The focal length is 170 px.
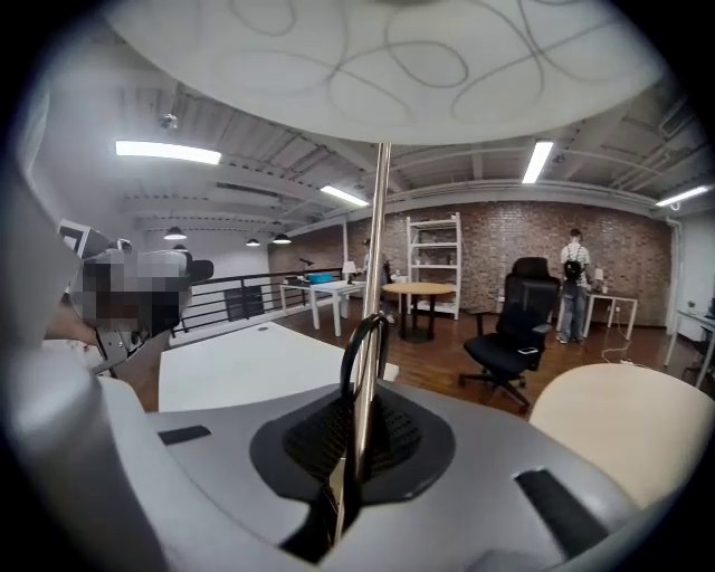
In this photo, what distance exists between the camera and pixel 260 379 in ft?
1.47

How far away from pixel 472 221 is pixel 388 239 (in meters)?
2.06

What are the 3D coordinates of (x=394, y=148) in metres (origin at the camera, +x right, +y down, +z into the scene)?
(0.585, -2.338, 2.268)

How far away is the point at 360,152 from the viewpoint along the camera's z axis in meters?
2.05

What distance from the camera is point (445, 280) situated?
3.62m

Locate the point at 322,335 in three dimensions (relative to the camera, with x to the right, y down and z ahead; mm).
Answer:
(-590, 733, 2602)

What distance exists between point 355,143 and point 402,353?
2934mm

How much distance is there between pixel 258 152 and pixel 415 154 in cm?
263.7

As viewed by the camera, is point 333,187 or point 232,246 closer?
point 333,187

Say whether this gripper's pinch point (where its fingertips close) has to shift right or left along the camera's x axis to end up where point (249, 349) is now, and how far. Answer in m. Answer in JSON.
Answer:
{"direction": "left", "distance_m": 0.463}

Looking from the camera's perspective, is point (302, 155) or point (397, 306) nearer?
point (302, 155)

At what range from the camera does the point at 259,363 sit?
53.1 cm

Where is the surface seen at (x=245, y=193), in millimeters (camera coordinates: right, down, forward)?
(-2353, -1981, 2813)

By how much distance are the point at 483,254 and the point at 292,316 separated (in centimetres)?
438.0

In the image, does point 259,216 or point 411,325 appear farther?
point 259,216

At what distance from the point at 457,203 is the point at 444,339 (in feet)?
9.53

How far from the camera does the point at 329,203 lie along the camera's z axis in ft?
13.51

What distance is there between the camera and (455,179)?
3.05 meters

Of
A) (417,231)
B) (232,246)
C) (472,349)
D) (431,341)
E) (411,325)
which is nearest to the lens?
(472,349)

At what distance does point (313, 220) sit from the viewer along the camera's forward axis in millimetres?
5788

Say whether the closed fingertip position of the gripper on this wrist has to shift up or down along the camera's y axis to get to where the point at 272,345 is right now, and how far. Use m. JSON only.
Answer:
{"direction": "down", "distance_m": 0.193}

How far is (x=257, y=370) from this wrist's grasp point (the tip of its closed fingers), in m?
0.56

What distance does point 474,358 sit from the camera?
111.4 cm

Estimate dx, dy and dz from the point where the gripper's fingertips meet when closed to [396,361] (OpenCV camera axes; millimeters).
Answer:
(431, 777, 1737)

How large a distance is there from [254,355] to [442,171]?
408.1 cm

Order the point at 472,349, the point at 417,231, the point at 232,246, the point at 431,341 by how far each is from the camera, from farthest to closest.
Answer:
the point at 232,246
the point at 417,231
the point at 431,341
the point at 472,349

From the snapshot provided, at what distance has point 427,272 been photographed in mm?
3846
